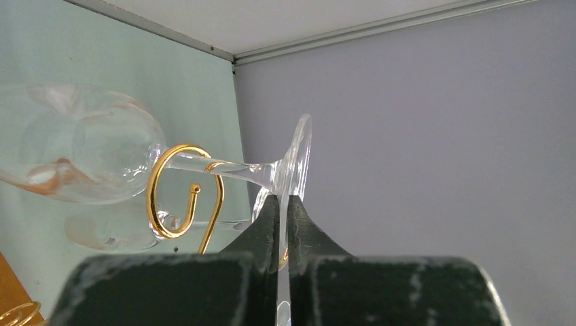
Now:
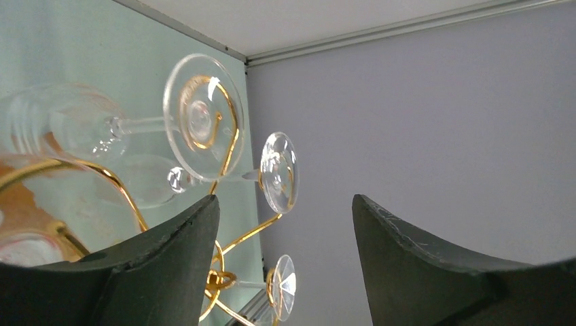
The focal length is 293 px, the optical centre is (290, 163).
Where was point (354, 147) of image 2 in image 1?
[350, 149]
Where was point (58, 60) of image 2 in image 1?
[18, 81]
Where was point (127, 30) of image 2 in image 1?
[99, 39]
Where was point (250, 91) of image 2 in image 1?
[239, 91]
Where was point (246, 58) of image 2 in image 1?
[234, 57]
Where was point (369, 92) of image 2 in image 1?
[365, 91]
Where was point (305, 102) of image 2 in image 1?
[297, 102]
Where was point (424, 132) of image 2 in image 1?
[423, 132]
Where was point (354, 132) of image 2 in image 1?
[350, 133]
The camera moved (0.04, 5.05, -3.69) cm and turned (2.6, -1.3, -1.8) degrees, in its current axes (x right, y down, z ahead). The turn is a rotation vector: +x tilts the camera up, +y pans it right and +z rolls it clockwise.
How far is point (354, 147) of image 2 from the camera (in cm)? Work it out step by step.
Same point in image 1: (350, 149)
Lens distortion: small
Without the rotation = (350, 149) rotated by (-2.6, 1.3, 1.8) degrees = (357, 164)
Disparity in y = 164 - 147 = 17 px
Pixels from centre = 164 - 163 = 1 px
Depth = (focal length * move down - pixels from centre * move ahead) / disparity = (293 * 5.05 - 1 * (-3.69)) / 17 = (1479.65 - (-3.69)) / 17 = 1483.34 / 17 = 87.3 cm
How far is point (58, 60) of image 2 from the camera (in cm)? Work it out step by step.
Same point in image 1: (18, 81)
Lens distortion: small
Without the rotation = (18, 81) rotated by (-2.6, 1.3, 1.8) degrees = (36, 89)
Disparity in y = 89 - 60 = 29 px
Pixels from centre = 89 - 163 = -74 px
Depth = (focal length * move down - pixels from centre * move ahead) / disparity = (293 * 5.05 - (-74) * (-3.69)) / 29 = (1479.65 - 273.06) / 29 = 1206.59 / 29 = 41.6 cm
